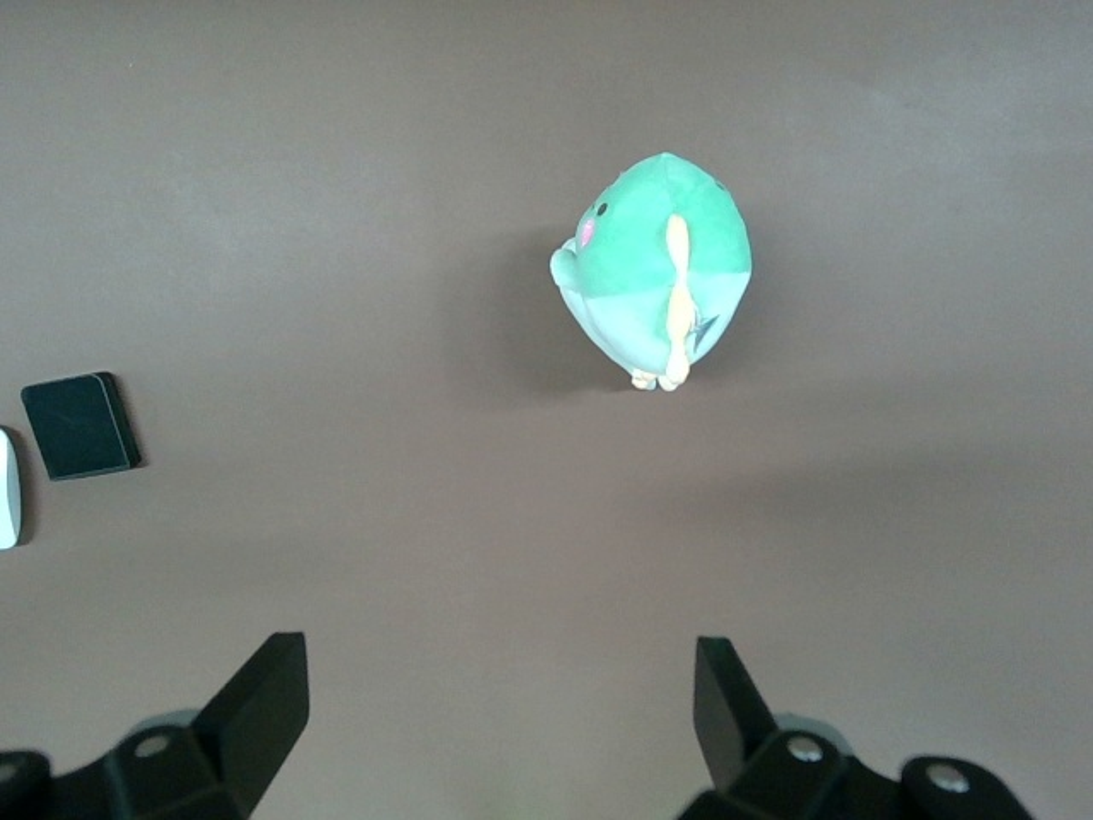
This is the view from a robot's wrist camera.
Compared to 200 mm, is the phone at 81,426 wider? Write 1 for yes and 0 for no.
0
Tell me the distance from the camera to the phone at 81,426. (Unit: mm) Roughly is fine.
552
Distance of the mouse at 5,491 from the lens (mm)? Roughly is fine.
562
